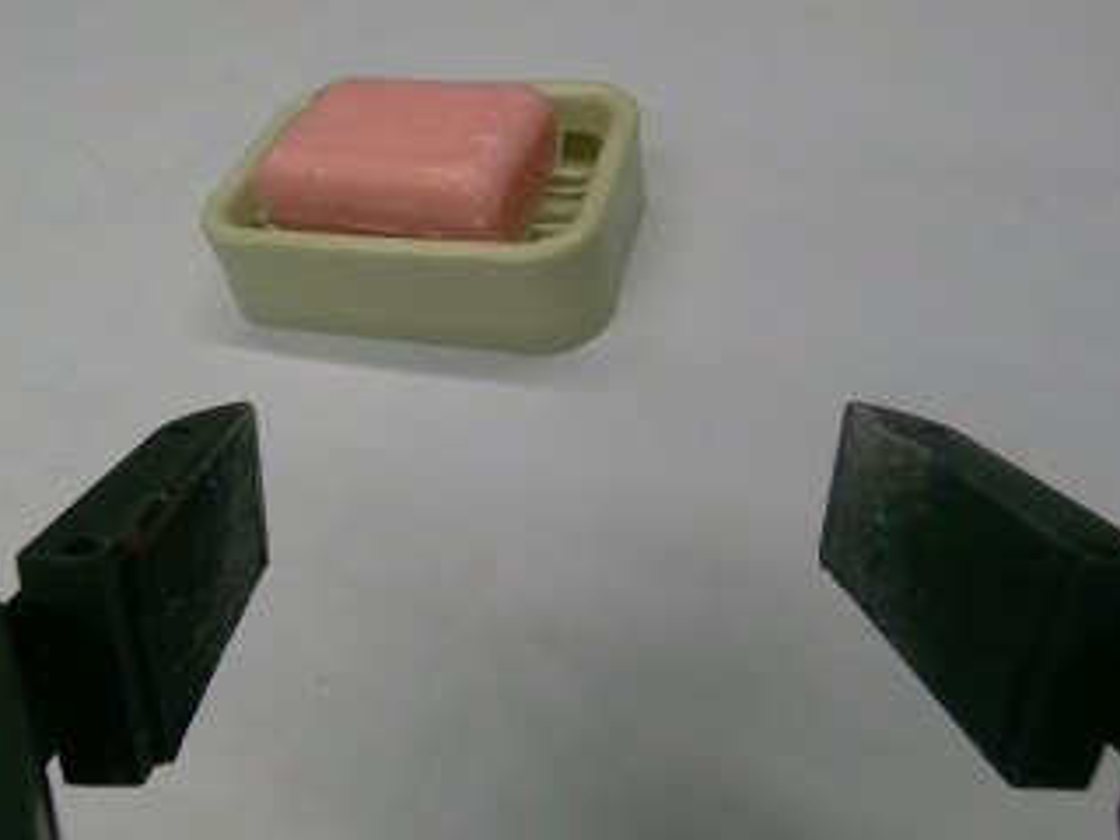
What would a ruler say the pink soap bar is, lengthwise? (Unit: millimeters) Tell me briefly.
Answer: Around 82 mm long.
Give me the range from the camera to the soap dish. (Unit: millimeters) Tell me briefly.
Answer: 198 mm or so.
